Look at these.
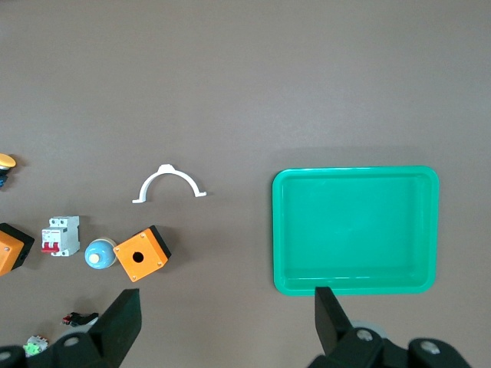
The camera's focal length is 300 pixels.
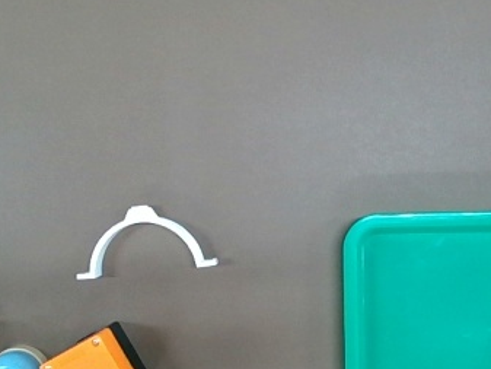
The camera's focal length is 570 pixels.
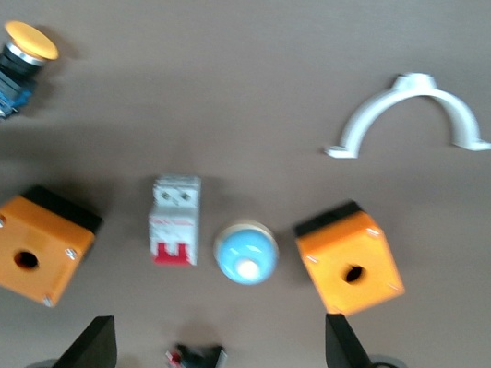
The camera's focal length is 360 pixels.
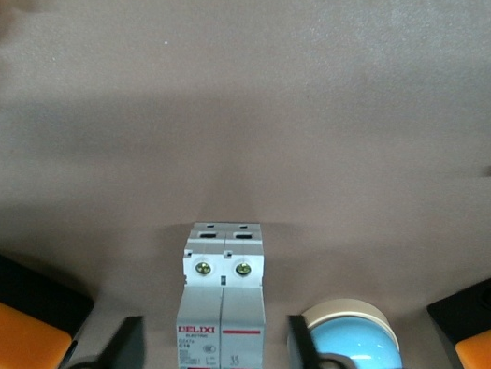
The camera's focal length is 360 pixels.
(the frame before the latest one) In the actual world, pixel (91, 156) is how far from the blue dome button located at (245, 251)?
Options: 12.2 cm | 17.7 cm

17.7 cm

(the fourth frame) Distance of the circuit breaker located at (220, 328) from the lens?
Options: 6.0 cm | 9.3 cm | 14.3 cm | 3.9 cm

14.3 cm

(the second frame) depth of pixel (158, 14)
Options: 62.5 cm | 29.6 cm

62.5 cm

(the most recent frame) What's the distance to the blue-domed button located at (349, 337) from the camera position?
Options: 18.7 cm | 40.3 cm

18.7 cm

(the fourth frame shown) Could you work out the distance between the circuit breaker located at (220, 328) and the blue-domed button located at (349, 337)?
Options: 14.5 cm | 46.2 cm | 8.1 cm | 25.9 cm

8.1 cm

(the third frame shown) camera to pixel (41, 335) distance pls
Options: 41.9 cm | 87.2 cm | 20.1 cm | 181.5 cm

41.9 cm

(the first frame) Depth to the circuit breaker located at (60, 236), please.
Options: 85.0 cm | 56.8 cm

56.8 cm

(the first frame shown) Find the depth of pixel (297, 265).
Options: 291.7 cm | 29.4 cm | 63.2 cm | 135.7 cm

63.2 cm

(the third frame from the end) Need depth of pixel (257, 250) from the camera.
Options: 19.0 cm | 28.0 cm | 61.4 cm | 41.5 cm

61.4 cm

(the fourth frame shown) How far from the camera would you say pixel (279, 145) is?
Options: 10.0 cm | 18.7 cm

18.7 cm

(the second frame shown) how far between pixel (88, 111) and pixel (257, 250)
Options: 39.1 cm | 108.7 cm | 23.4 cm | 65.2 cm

23.4 cm

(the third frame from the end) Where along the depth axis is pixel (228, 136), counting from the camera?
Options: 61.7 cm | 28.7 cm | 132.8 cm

61.7 cm

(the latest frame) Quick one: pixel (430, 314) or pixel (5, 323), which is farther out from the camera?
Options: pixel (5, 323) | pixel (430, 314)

pixel (430, 314)

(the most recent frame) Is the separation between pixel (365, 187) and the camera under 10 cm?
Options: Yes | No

No

